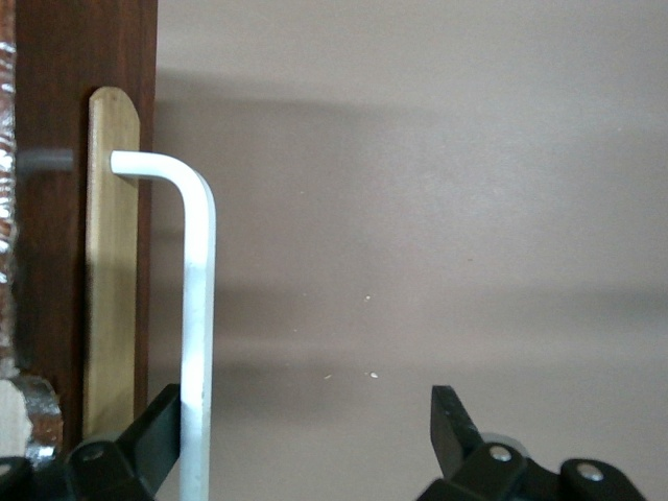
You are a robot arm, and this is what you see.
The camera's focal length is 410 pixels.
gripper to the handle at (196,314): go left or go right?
Left
